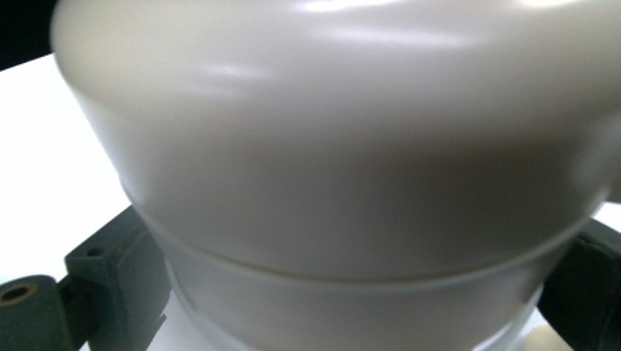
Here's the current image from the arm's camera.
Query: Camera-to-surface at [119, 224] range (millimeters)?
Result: 68 mm
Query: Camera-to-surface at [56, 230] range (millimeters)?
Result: 161 mm
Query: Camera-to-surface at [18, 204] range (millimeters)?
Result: 176 mm
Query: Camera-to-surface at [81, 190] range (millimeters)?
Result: 182 mm
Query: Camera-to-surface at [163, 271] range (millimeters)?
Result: 74 mm
